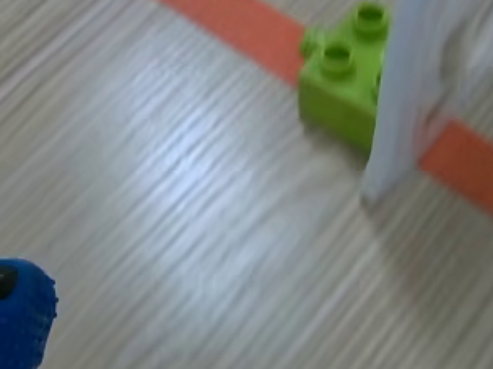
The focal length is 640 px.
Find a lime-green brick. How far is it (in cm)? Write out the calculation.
Location: (340, 77)
Edge pixels: (331, 132), (348, 16)
Apparent size = sqrt((348 - 331)**2 + (132 - 16)**2) = 117 px
True size ~ 3.1 cm
Depth = focal length * true size / apparent size = 640 * 3.1 / 117 = 17.0 cm
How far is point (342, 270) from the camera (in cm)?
16.8
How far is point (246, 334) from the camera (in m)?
0.165
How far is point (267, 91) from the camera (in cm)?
18.6
